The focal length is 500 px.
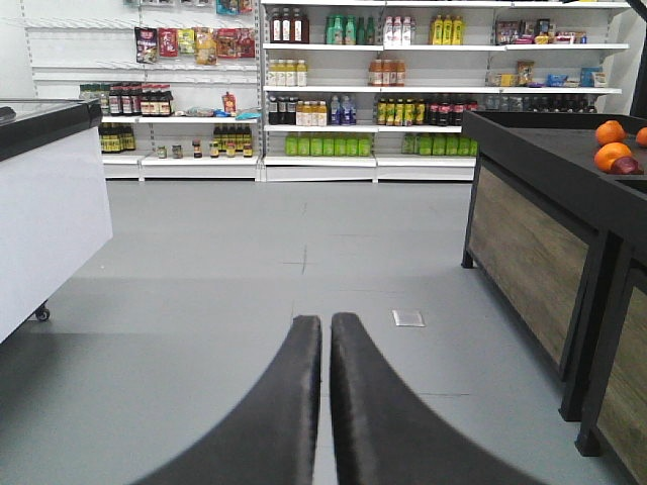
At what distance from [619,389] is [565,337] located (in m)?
0.31

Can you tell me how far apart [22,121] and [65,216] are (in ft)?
1.12

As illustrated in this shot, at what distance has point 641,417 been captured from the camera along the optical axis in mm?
1073

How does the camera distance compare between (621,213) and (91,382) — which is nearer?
(621,213)

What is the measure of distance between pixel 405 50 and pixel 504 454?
312.0cm

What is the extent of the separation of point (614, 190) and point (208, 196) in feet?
9.47

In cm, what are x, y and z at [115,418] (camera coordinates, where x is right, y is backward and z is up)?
(-59.5, -147.0, -56.7)

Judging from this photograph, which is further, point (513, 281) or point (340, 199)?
point (340, 199)

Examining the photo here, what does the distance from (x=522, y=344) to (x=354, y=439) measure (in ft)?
6.39

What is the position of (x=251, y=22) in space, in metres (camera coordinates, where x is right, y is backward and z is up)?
(-0.543, -3.963, 1.592)

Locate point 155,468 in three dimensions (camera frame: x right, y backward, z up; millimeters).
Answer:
(-425, -1301, -630)

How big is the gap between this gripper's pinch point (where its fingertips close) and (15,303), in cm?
144.8

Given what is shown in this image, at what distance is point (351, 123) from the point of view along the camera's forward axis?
13.063 feet

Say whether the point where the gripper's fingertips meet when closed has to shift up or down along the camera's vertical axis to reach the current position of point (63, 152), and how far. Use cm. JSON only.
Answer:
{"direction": "up", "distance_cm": 25.2}

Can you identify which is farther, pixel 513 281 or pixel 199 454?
pixel 513 281

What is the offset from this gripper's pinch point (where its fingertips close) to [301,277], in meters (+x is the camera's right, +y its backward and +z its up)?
(-0.088, -2.237, -0.220)

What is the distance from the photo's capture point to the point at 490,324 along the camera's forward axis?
1.97 metres

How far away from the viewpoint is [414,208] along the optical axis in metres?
3.36

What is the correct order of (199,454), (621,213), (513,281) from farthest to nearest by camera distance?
1. (513,281)
2. (621,213)
3. (199,454)

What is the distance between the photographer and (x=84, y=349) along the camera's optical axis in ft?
5.89

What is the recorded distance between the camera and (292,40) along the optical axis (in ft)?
12.29

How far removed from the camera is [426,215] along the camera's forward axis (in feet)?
10.59

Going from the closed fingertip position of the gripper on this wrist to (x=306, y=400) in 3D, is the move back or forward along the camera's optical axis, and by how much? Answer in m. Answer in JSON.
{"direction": "back", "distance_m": 0.040}

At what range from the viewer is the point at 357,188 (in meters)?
3.82

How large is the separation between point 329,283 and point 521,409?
101.4cm

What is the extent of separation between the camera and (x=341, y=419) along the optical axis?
94mm

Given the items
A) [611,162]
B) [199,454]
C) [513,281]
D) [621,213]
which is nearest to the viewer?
[199,454]
